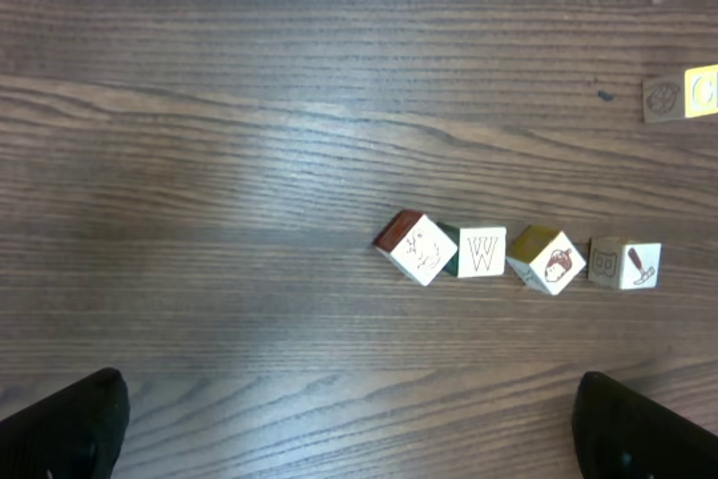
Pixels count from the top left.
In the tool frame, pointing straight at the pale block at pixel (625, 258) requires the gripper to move down.
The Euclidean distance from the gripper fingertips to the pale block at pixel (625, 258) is 10.2 in.
